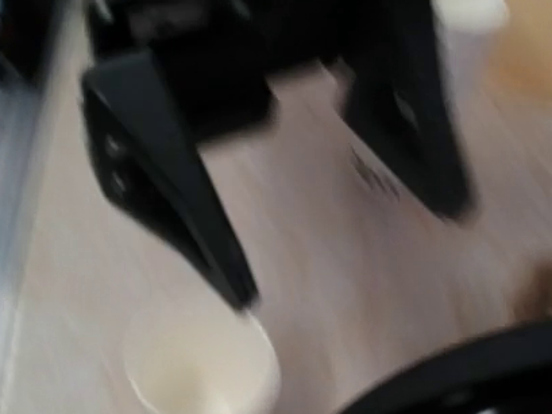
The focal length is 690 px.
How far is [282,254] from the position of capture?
602mm

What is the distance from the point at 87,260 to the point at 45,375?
0.352ft

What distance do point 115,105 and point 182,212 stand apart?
0.04m

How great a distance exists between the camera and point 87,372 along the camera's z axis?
1.652 ft

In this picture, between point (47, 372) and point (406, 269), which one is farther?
point (406, 269)

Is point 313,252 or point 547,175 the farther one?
point 547,175

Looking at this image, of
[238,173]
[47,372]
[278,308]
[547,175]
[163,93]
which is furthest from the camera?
[547,175]

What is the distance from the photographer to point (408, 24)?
0.718ft

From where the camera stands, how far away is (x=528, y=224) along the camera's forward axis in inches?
26.60

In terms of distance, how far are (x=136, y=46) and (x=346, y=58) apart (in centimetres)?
8.2

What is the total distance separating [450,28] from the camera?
0.51m

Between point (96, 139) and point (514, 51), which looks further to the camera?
point (514, 51)

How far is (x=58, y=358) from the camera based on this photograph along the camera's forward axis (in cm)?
50.7

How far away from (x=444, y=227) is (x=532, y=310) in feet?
0.42

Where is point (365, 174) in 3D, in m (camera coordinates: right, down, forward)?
(0.087, -0.032, 0.672)

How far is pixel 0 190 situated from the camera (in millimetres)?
590

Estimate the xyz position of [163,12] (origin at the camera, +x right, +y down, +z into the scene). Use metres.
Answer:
(-0.036, -0.062, 0.213)

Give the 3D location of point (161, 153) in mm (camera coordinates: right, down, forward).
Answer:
(-31, -15, 185)

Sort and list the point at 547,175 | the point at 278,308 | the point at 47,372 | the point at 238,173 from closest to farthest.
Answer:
the point at 47,372, the point at 278,308, the point at 238,173, the point at 547,175

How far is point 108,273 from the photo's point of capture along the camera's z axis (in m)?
0.56

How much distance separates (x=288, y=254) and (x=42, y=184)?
23.0cm

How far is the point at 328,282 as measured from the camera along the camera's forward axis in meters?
0.59

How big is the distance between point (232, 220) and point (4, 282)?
0.20 metres
